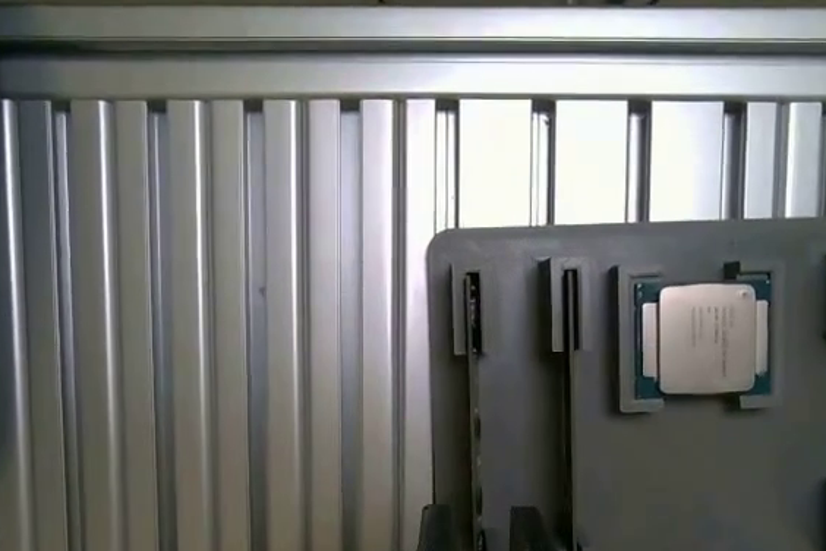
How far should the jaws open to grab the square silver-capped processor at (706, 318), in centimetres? approximately 3.8 cm
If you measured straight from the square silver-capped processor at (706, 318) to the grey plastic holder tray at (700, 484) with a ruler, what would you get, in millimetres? approximately 70 mm
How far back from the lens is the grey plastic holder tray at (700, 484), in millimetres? approximately 238 mm
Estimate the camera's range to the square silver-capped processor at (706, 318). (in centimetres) approximately 22.0 cm
